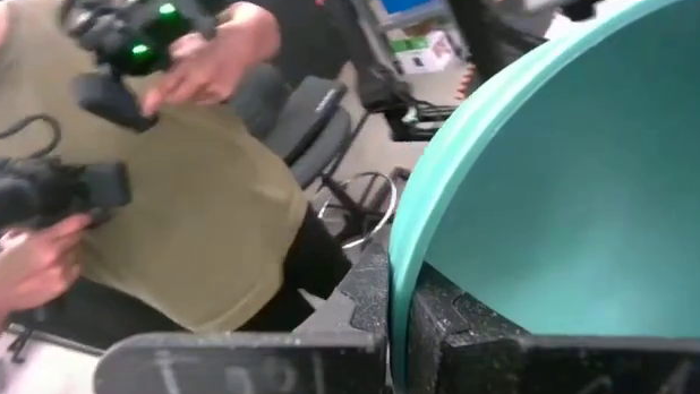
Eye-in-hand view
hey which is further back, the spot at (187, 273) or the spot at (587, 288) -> Looks like the spot at (187, 273).
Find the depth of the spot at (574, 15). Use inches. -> 25.2 inches.
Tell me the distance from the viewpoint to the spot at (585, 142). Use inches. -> Somewhere near 4.7 inches.
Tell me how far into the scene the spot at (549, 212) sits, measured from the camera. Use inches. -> Approximately 5.1 inches.
